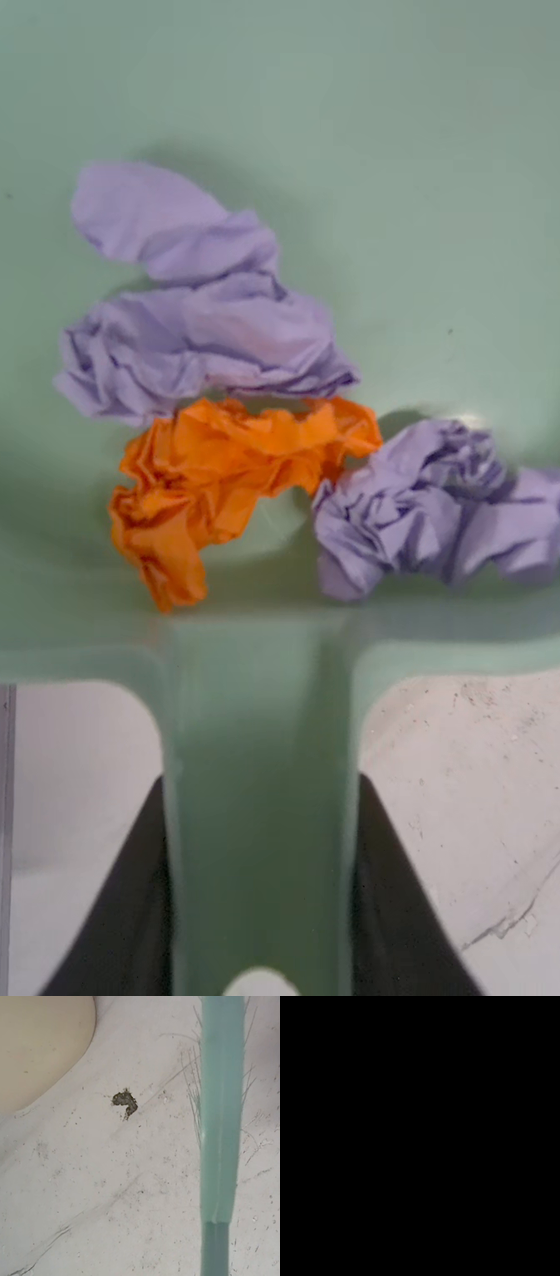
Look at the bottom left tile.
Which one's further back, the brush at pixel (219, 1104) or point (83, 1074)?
point (83, 1074)
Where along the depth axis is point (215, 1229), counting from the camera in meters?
0.096
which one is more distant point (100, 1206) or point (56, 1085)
point (56, 1085)
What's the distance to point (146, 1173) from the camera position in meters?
0.310
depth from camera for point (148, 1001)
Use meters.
0.337
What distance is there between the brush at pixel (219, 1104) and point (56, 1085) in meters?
0.332
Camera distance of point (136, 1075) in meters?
0.334
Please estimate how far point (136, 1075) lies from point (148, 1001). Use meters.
0.063
